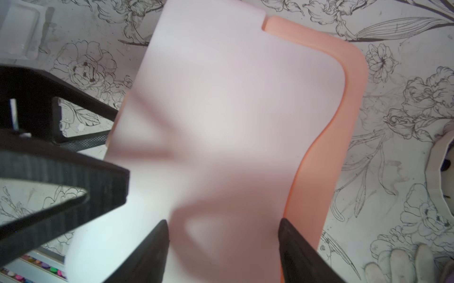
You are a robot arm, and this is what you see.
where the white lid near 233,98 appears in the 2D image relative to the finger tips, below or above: above
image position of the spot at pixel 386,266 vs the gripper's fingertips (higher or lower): lower
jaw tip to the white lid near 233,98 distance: 7.6 cm
